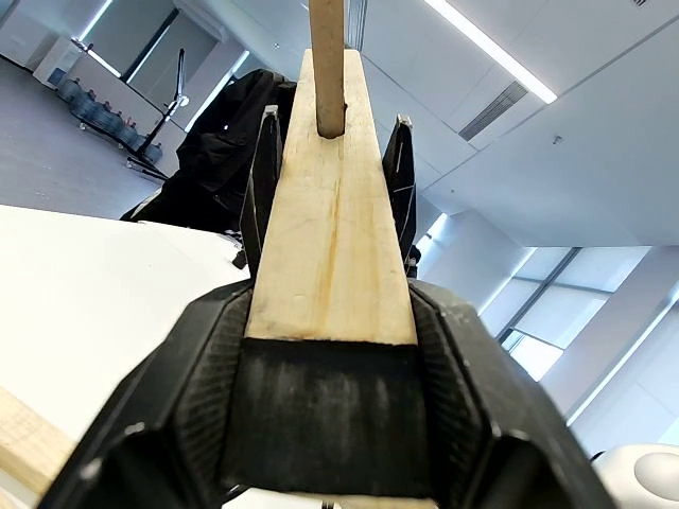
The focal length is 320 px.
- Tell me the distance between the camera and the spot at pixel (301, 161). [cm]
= 12
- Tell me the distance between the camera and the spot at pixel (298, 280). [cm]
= 8
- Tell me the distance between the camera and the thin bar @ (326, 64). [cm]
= 12
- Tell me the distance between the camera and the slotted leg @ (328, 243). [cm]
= 9
